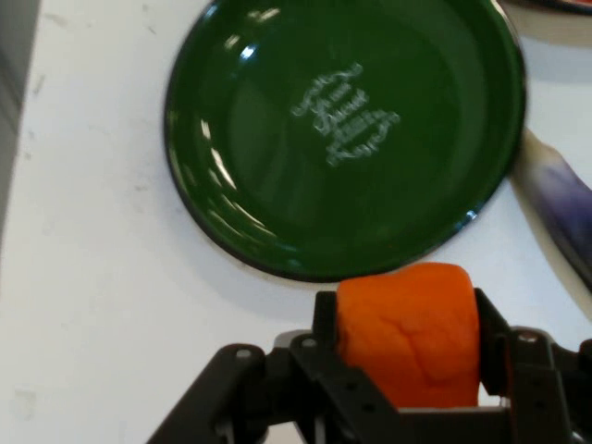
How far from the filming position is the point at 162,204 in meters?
0.391

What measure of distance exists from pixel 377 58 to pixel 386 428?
1.030 feet

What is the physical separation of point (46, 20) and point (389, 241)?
12.57 inches

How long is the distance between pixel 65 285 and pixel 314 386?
0.324 meters

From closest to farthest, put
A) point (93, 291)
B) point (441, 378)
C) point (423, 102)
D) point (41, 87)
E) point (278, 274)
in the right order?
1. point (441, 378)
2. point (278, 274)
3. point (423, 102)
4. point (93, 291)
5. point (41, 87)

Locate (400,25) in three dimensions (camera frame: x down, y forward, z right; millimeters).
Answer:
(-129, 371, 69)

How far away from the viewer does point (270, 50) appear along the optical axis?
0.385 m

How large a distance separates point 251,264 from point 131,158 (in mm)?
132

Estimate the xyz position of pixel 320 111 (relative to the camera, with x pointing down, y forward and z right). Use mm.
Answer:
(-74, 374, 16)

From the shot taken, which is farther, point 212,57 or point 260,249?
point 212,57

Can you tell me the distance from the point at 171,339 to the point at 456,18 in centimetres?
27.8

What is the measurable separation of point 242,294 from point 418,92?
0.569ft

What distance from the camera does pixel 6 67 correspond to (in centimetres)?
71.2

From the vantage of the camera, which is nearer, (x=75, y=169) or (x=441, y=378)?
(x=441, y=378)

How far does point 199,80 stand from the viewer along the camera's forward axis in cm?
37.9

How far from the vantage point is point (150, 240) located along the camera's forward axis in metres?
0.388

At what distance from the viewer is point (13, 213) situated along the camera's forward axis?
41.4cm

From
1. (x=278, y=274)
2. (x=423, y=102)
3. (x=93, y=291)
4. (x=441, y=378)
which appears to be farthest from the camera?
(x=93, y=291)

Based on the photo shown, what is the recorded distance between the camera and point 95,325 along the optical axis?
385 millimetres

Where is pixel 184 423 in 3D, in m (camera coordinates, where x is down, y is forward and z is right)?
(0.038, 0.105, -0.021)

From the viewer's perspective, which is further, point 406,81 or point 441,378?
point 406,81

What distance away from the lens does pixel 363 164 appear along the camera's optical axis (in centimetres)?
36.1

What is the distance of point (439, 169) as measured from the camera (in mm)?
347
